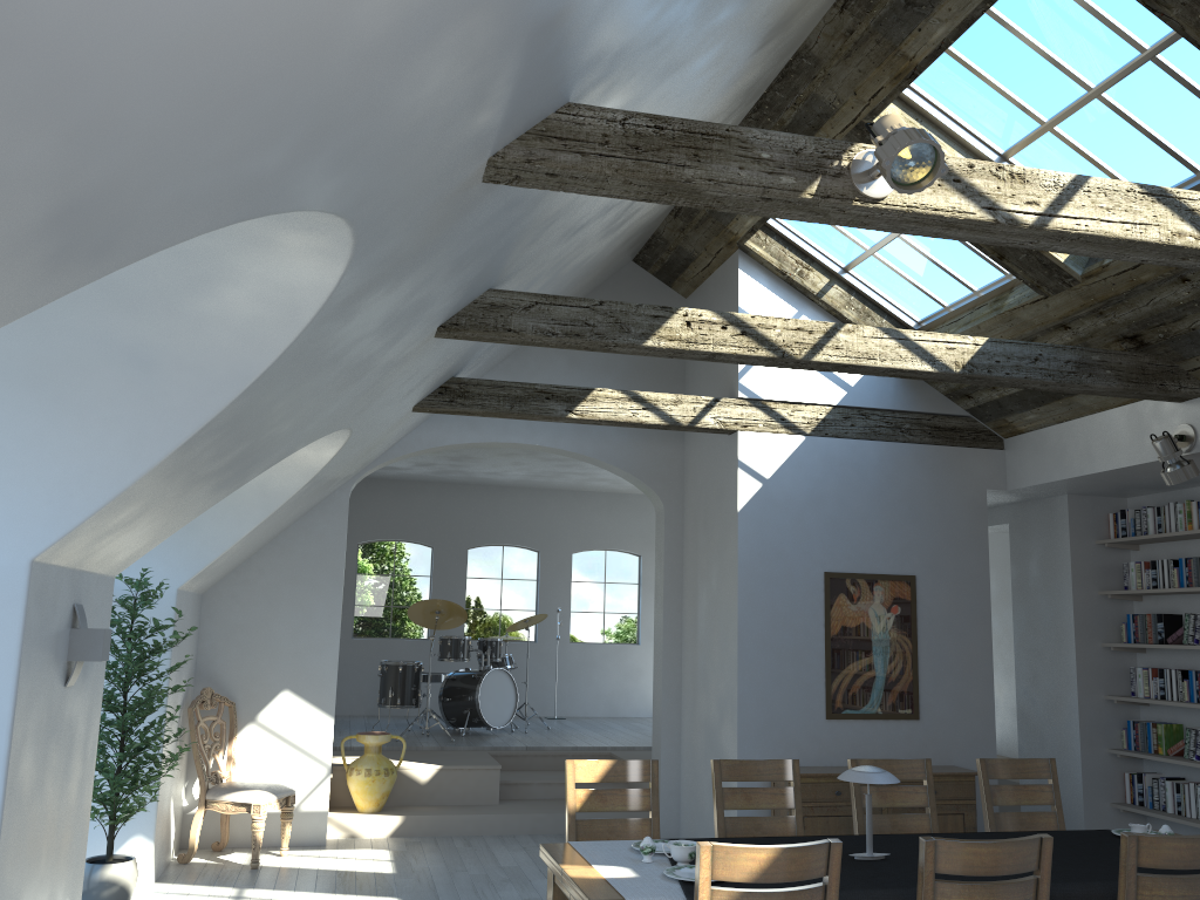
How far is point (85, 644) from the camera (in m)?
4.13
